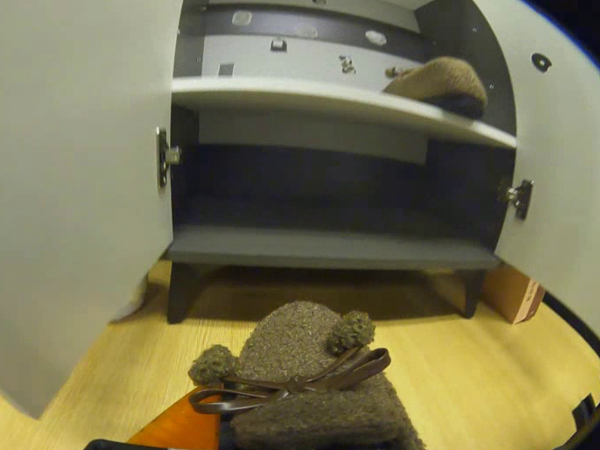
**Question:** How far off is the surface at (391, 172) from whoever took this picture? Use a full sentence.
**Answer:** The distance between the camera and the surface at (391, 172) comes out to 0.644 metres.

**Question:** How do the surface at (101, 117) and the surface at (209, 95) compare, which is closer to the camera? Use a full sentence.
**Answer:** Weighing the surface at (101, 117) against the surface at (209, 95) for camera distance, the nearer is the surface at (101, 117).

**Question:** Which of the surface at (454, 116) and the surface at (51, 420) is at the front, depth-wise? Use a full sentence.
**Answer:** Between the surface at (454, 116) and the surface at (51, 420), the one closer to the camera is the surface at (51, 420).

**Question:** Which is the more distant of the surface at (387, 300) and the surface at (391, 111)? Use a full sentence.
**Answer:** Of the pair the surface at (387, 300) and the surface at (391, 111), the one farther out is the surface at (387, 300).

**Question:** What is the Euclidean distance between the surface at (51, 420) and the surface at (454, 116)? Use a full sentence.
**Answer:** distance from the surface at (51, 420) to the surface at (454, 116) is roughly 0.651 metres

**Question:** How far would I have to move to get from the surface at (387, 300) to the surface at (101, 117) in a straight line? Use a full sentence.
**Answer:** The real-world distance between the surface at (387, 300) and the surface at (101, 117) is approximately 0.513 metres.

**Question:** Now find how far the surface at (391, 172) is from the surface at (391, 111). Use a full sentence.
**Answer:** The actual distance between the surface at (391, 111) and the surface at (391, 172) is close to 0.329 metres.

